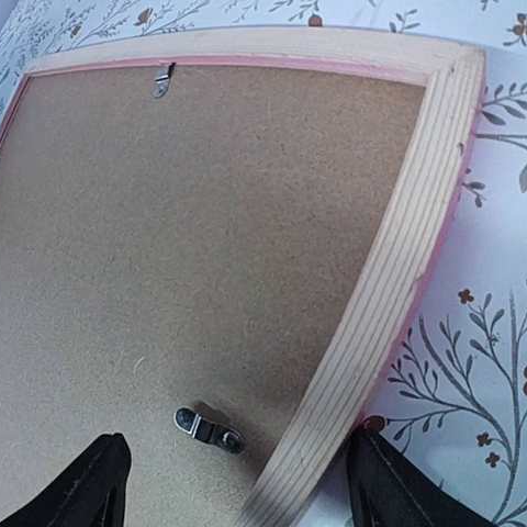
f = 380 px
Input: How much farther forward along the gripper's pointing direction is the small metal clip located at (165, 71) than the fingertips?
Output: 12.7cm
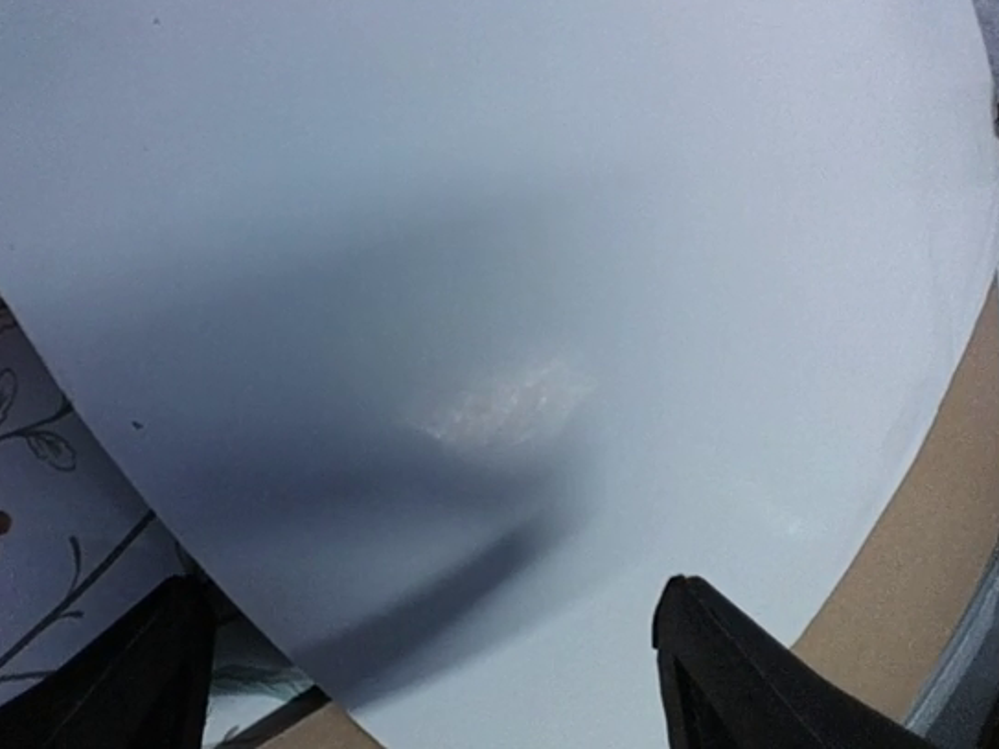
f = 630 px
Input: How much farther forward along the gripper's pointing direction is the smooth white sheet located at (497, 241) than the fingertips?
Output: 3.7cm
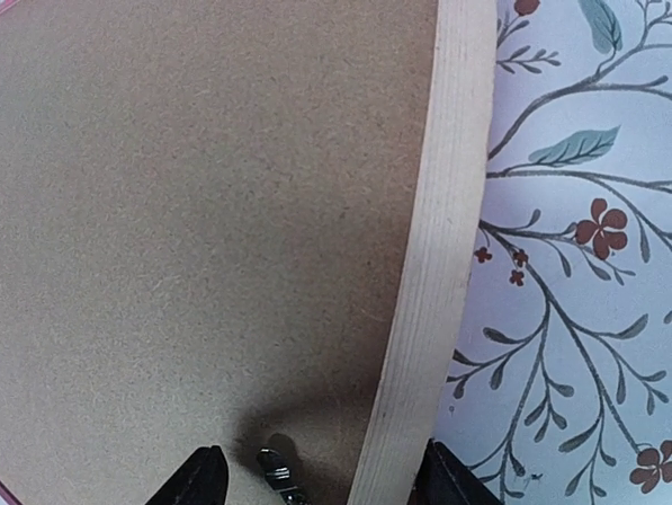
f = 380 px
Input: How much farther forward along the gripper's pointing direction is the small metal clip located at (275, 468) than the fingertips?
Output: 0.6cm
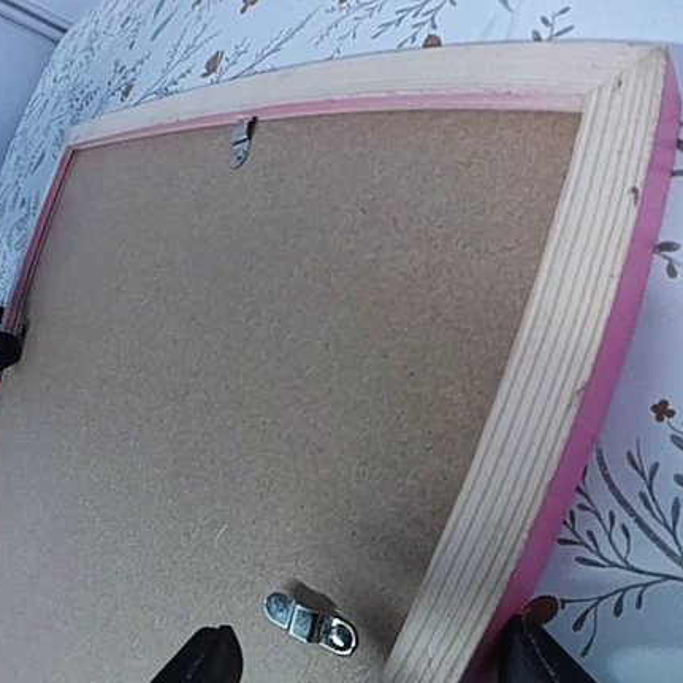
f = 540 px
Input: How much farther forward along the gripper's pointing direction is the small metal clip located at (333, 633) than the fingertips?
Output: 1.6cm
